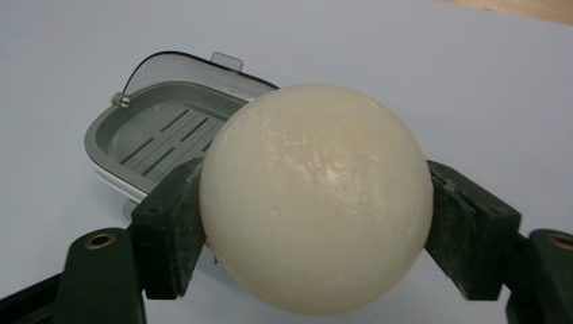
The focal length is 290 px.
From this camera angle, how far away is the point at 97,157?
15.5cm

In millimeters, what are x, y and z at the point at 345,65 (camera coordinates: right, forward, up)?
(49, 241, 79)

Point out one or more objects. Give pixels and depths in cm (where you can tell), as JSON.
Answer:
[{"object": "dish", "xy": [152, 138], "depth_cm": 17.7}, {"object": "round cream soap bar", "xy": [315, 196]}]

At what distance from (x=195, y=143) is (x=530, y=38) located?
0.272 m

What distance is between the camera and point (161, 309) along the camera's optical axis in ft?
0.537

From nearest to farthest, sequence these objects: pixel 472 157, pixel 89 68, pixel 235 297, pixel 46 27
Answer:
pixel 235 297
pixel 472 157
pixel 89 68
pixel 46 27

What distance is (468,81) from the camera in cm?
22.0

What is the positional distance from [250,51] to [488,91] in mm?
192

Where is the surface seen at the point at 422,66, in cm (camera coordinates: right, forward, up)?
(10.8, 23.2, 7.5)

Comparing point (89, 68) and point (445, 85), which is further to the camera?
point (89, 68)

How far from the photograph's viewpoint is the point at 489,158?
0.188m

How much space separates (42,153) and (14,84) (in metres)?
0.105

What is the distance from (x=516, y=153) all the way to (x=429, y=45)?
0.111m

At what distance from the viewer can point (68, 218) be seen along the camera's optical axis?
7.85 inches

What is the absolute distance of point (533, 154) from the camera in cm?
18.7

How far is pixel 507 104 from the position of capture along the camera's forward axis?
0.207 m

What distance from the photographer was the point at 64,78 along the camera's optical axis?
0.274m

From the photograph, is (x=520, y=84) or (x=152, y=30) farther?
(x=152, y=30)
